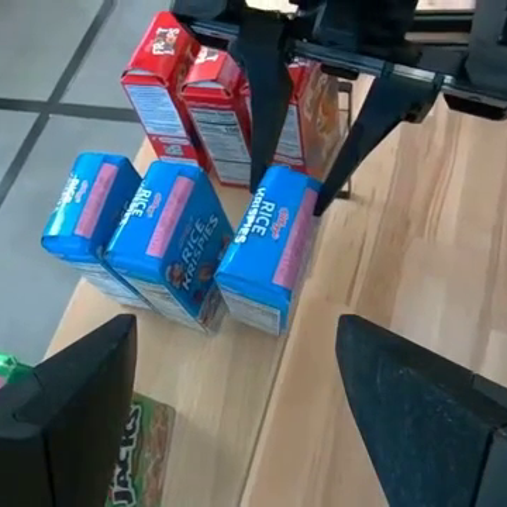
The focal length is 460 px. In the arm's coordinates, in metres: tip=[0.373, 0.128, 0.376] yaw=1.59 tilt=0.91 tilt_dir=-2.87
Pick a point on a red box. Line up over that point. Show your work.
Red box: pixel (168, 48)
Going straight down, the gripper lands at: (339, 470)
Error right in the picture: about -0.067 m
Error up in the picture: about 0.263 m
Picture right, in the arm's axes = (cos(yaw), sin(yaw)) = (cos(1.59), sin(1.59)) = (-0.019, 1.000)
Picture up, in the arm's axes = (-sin(yaw), cos(yaw)) = (-1.000, -0.019)
Move = error right * picture right + error up * picture up = -0.067 * (-0.019, 1.000) + 0.263 * (-1.000, -0.019) = (-0.262, -0.072) m
New position = tip + move = (0.373, 0.128) + (-0.262, -0.072) = (0.111, 0.056) m
Length of the move = sqrt((-0.262)^2 + (-0.072)^2) = 0.272 m
Lined up before the move (within 0.02 m)? 0.272 >= 0.02, so no
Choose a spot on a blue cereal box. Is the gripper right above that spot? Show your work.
Blue cereal box: pixel (172, 238)
Going straight down, the gripper lands at: (339, 470)
Error right in the picture: about -0.064 m
Error up in the picture: about 0.106 m
Picture right, in the arm's axes = (cos(yaw), sin(yaw)) = (cos(1.59), sin(1.59)) = (-0.019, 1.000)
Picture up, in the arm's axes = (-sin(yaw), cos(yaw)) = (-1.000, -0.019)
Move = error right * picture right + error up * picture up = -0.064 * (-0.019, 1.000) + 0.106 * (-1.000, -0.019) = (-0.105, -0.066) m
New position = tip + move = (0.373, 0.128) + (-0.105, -0.066) = (0.268, 0.062) m
Length of the move = sqrt((-0.105)^2 + (-0.066)^2) = 0.124 m
Lined up (within 0.02 m)? 0.124 >= 0.02, so no
